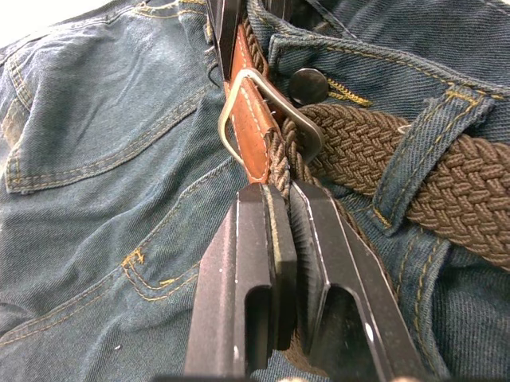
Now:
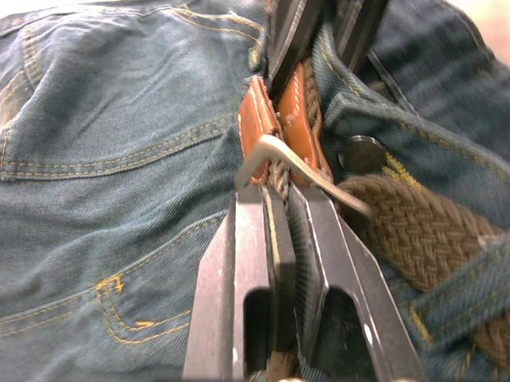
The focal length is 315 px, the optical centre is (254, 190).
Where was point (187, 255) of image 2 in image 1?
[188, 215]
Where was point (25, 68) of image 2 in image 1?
[17, 95]
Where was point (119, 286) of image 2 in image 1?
[140, 257]
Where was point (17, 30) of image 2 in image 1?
[3, 64]
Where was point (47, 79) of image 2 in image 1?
[38, 98]
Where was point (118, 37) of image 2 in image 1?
[91, 47]
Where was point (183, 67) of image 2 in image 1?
[154, 58]
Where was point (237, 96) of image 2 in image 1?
[203, 68]
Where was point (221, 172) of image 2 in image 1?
[204, 138]
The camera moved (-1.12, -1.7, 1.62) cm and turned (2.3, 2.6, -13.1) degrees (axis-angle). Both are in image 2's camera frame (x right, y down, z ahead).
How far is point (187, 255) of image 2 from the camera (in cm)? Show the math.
Same point in image 1: (188, 215)
Lens distortion: small
Corrected for the turn = (188, 215) rotated by (-2.3, -2.6, 13.1) degrees = (167, 211)
Shift in y = 211 - 255 = -44 px
Pixels from centre = 211 - 190 = 21 px
Depth = (focal length × move down - pixels from centre × move ahead) / shift = (315 × (-1.7) - 21 × 1.62) / (-44) = (-535.5 - 34.02) / (-44) = -569.52 / (-44) = 12.9 cm
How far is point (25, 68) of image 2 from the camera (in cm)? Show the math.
Same point in image 1: (17, 95)
Lens distortion: small
Corrected for the turn = (17, 95) rotated by (-2.3, -2.6, 13.1) degrees = (25, 52)
Shift in y = 52 - 68 = -16 px
Pixels from centre = 52 - 190 = -138 px
Depth = (focal length × move down - pixels from centre × move ahead) / shift = (315 × (-1.7) - (-138) × 1.62) / (-16) = (-535.5 - (-223.56)) / (-16) = -311.94 / (-16) = 19.5 cm
